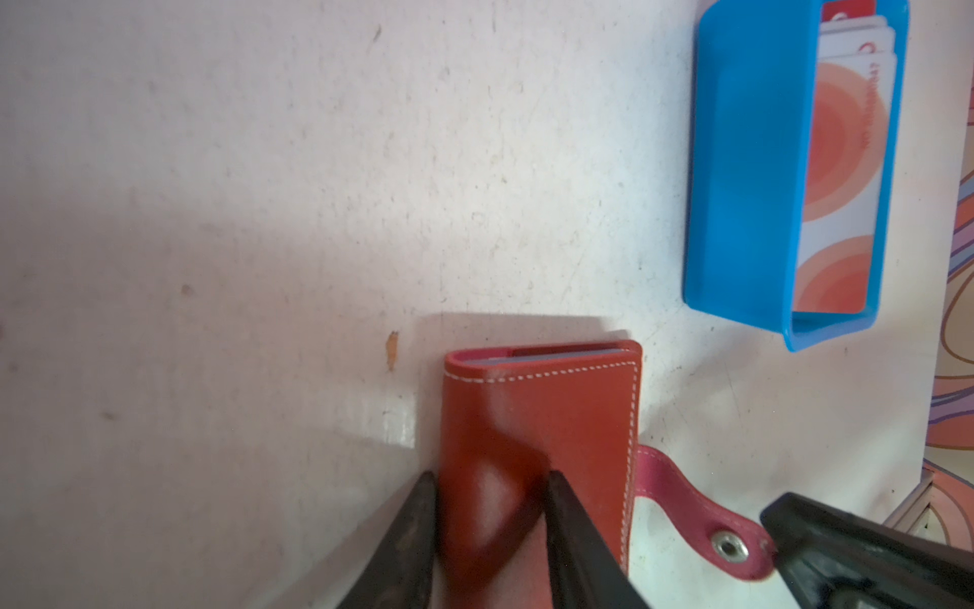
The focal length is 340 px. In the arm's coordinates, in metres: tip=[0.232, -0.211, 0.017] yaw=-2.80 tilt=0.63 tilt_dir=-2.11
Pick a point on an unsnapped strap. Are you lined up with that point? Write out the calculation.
Unsnapped strap: at (681, 491)
Where the gripper would land if lowered vertically: (487, 496)
Offset right in the picture ≈ 0.076 m
Offset up in the picture ≈ -0.017 m
Picture right, in the arm's axes = (cos(yaw), sin(yaw)) = (cos(-2.80), sin(-2.80)) = (-0.942, -0.335)
Picture up, in the arm's axes = (-sin(yaw), cos(yaw)) = (0.335, -0.942)
Move = offset right * picture right + offset up * picture up = 0.076 * (-0.942, -0.335) + (-0.017) * (0.335, -0.942) = (-0.077, -0.009) m
Target = tip + move = (0.232, -0.211) + (-0.077, -0.009) = (0.155, -0.220) m
Distance to move = sqrt((-0.077)^2 + (-0.009)^2) = 0.078 m
Lined up (within 0.02 m)? 0.078 >= 0.02, so no
